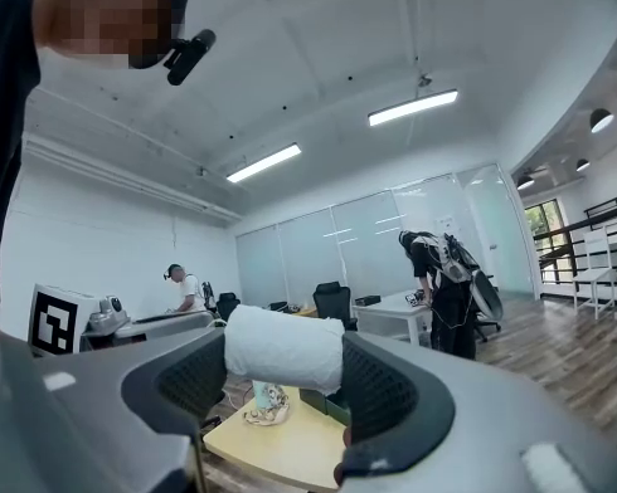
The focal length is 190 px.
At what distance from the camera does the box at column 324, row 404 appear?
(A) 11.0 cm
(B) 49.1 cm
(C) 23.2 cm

B

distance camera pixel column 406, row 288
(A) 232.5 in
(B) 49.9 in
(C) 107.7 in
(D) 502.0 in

C

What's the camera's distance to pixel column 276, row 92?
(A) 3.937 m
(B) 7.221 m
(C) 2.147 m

C

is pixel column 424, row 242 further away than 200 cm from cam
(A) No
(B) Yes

A

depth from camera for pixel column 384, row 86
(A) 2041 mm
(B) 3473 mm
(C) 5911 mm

A

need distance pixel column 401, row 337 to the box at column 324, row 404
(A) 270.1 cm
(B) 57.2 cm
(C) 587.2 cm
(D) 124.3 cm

A

